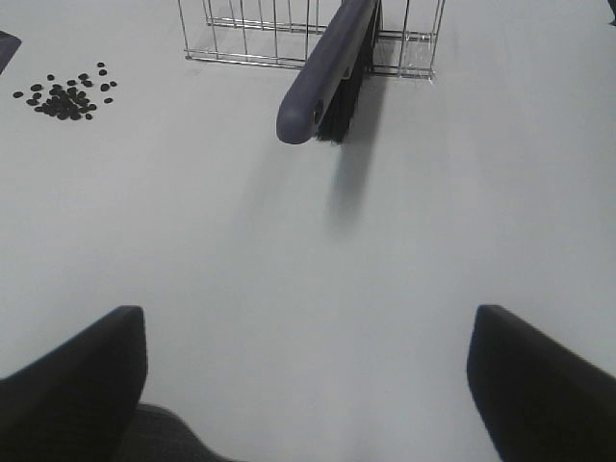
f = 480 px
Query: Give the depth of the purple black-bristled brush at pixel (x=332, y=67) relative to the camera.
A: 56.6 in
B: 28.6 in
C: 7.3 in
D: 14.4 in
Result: D
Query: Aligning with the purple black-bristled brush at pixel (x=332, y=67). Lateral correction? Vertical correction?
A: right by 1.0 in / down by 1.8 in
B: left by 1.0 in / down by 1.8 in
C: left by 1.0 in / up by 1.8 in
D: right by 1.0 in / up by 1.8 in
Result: D
